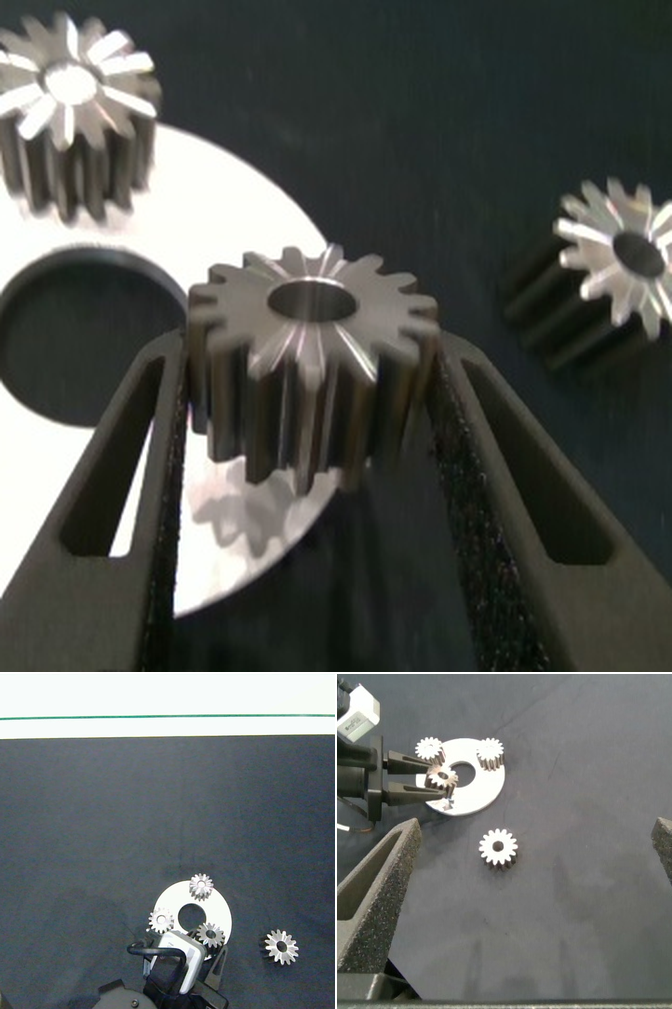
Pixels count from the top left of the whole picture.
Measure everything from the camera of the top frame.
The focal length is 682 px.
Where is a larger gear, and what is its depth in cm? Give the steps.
Pixel: (618, 267)
Endpoints: (562, 218), (651, 341)
Size in pixels = √((651 - 562)² + (341 - 218)²) = 152 px
True size ≈ 3.9 cm
Depth = focal length · true size / size in pixels = 682 · 3.9 / 152 = 17.5 cm
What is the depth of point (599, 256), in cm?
17.8
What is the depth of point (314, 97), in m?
0.22
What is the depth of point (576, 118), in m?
0.24
